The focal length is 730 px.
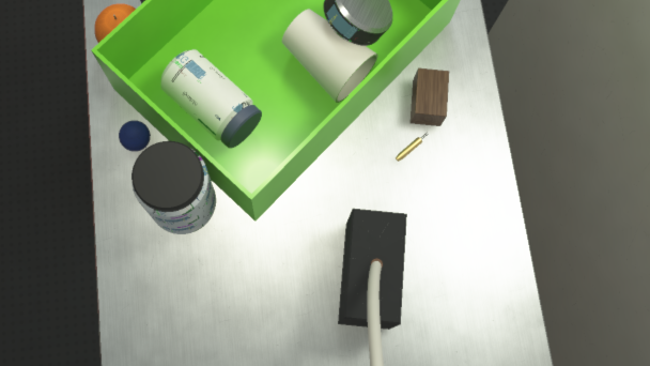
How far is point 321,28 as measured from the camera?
2.970ft

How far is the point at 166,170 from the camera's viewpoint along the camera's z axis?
788 millimetres

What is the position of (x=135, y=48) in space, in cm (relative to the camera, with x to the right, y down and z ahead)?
(-23.9, -16.9, 90.4)

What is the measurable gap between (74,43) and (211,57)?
0.98m

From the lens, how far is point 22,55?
1784 mm

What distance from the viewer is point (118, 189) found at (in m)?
0.91

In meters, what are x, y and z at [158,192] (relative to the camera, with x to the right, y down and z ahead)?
(-0.181, 0.010, 0.781)

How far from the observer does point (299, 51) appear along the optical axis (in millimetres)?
913

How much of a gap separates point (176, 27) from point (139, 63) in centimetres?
7.0

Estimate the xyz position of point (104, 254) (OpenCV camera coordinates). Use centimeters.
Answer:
(-27.6, 8.9, 89.1)

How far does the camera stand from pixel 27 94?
175.9 centimetres

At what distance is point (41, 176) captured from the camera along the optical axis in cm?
170.8

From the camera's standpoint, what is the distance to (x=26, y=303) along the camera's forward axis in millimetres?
1630

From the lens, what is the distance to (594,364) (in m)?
1.23
